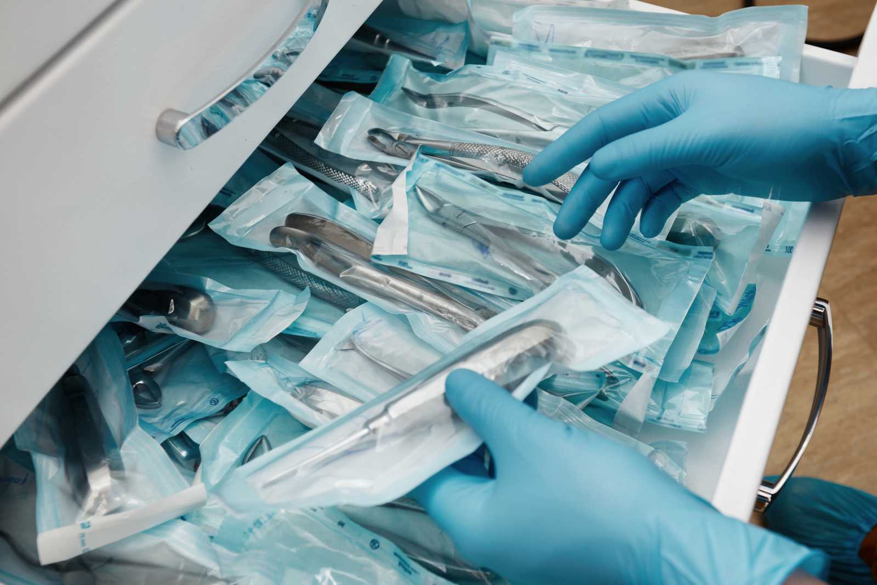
Check if the stainless steel instrument near (415,398) is closer to camera than the spot at pixel (715,321).

Yes

Work out how far the curved metal handle near (815,409) is from the stainless steel instrument near (415,398). Use millimetres. Just the number.

246

Which is the far one, the spot at pixel (32,9) or the curved metal handle near (815,409)?

curved metal handle near (815,409)

How far would I have to move to get from the spot at pixel (715,321) to the spot at pixel (32,9) in a straight line (millimetres)? Just the number.

390

Let me know the depth of the spot at pixel (750,429). Use millimetres. Just the number.

405

What is the distance between the camera and the spot at pixel (92,268) (millimetres)? Just the number.

387

